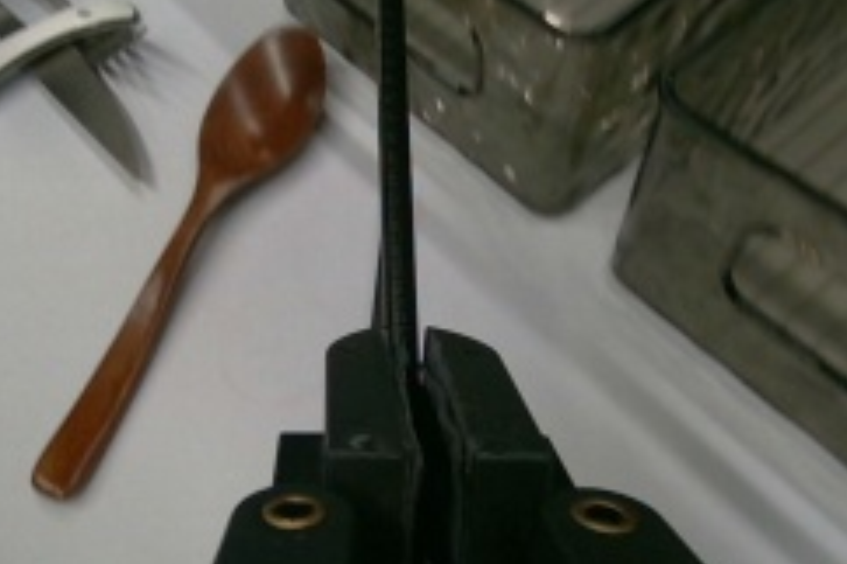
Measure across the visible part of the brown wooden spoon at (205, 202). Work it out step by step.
True size ~ 17.2 cm
Endpoints: (35, 466), (313, 36)
Apparent size = sqrt((313 - 35)**2 + (466 - 36)**2) = 512 px
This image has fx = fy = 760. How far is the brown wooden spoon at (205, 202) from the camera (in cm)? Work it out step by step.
Depth = focal length * true size / apparent size = 760 * 17.2 / 512 = 25.5 cm
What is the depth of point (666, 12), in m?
0.189
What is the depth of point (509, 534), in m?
0.072
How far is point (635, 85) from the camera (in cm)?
20.8
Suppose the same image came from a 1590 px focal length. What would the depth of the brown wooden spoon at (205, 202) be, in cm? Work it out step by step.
Depth = focal length * true size / apparent size = 1590 * 17.2 / 512 = 53.4 cm
